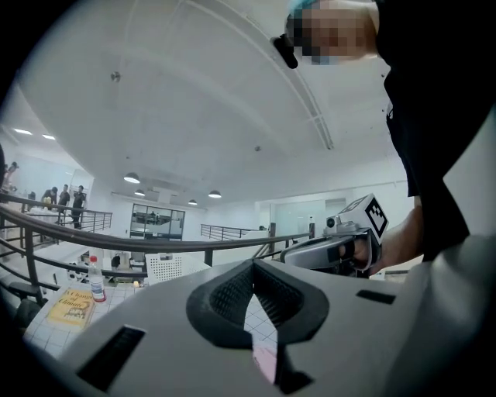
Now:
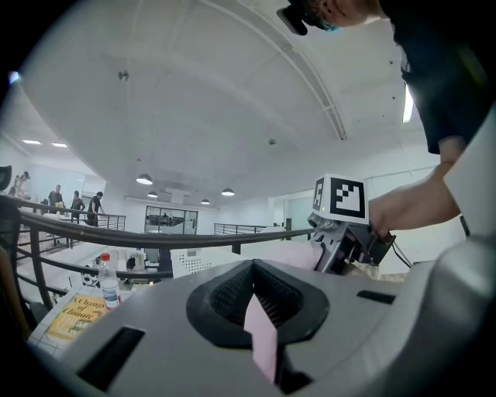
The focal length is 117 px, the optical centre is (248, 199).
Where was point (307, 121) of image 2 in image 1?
[294, 129]
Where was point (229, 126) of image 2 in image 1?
[218, 130]
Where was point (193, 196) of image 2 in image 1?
[180, 196]
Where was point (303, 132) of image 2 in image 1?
[290, 140]
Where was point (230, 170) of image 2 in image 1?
[218, 173]
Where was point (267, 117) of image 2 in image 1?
[255, 124]
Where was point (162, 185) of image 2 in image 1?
[150, 184]
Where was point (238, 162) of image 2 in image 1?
[226, 165]
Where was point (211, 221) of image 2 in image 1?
[198, 221]
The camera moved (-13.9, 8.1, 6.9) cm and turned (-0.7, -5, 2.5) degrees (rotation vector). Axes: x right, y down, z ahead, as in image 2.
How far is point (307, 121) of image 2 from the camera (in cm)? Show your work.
In image 1: (294, 129)
Lens distortion: too large to triangulate
Depth by eye: about 248.0 cm
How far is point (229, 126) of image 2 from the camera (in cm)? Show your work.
In image 1: (218, 130)
Lens distortion: too large to triangulate
Depth by eye: about 285.7 cm
